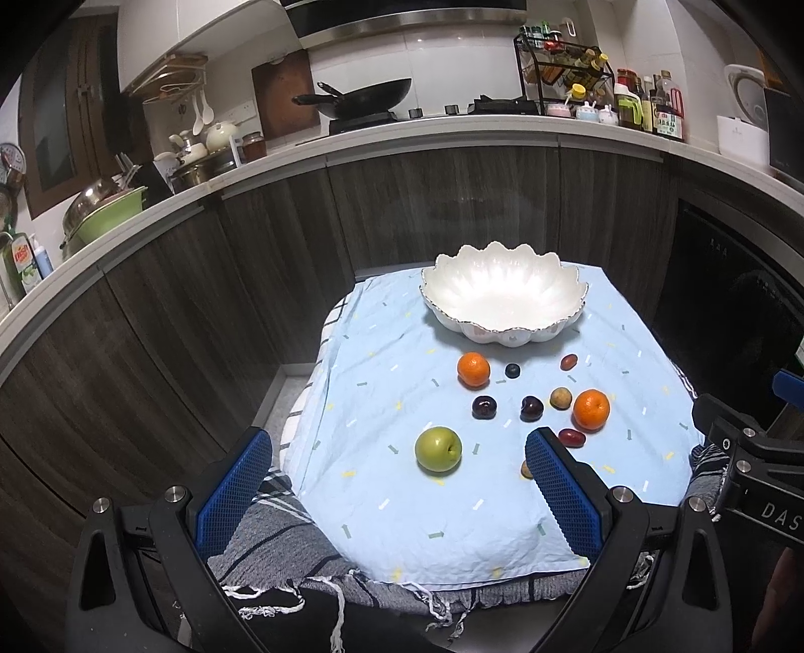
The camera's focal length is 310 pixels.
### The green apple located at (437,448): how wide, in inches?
Something like 1.9 inches.

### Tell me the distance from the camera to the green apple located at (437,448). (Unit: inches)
Somewhere near 11.5 inches.

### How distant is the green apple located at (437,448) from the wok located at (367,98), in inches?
I get 36.9 inches.

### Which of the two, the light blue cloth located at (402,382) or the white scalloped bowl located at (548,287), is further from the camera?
The white scalloped bowl, it's more distant.

